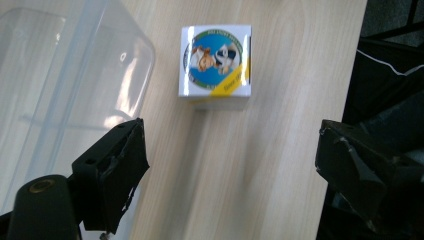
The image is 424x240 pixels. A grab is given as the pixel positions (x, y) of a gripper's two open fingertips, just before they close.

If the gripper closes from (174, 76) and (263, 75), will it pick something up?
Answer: Yes

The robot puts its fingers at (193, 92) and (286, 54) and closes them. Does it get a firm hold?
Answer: No

